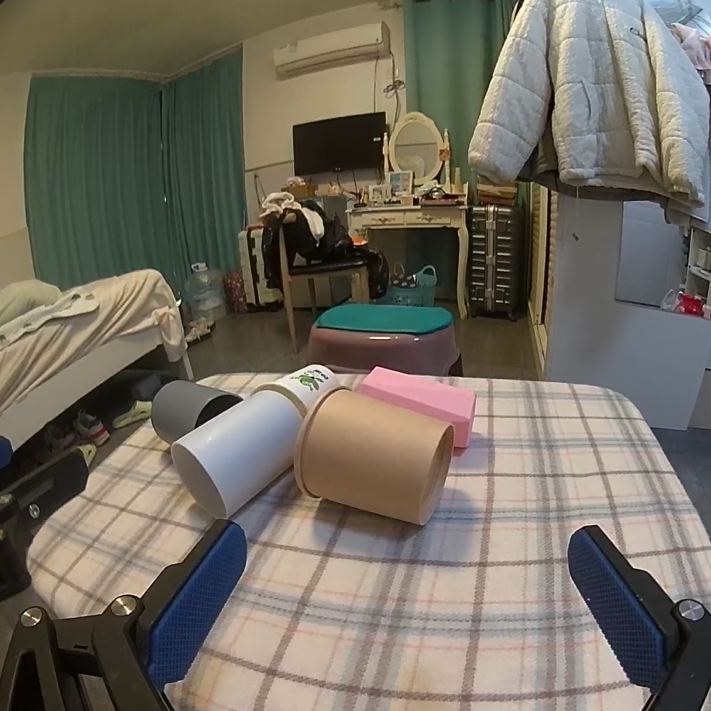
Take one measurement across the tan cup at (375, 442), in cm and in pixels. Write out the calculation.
True size: about 7.2 cm
Endpoints: (358, 508), (386, 404)
Apparent size = sqrt((386 - 358)^2 + (508 - 404)^2) = 108 px
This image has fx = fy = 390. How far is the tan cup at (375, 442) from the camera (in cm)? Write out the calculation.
Depth = focal length * true size / apparent size = 390 * 7.2 / 108 = 26.0 cm
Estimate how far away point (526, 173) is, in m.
0.856
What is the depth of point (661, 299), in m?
1.095
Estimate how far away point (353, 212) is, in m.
2.199
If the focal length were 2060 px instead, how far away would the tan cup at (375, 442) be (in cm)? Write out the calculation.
Depth = focal length * true size / apparent size = 2060 * 7.2 / 108 = 137.3 cm
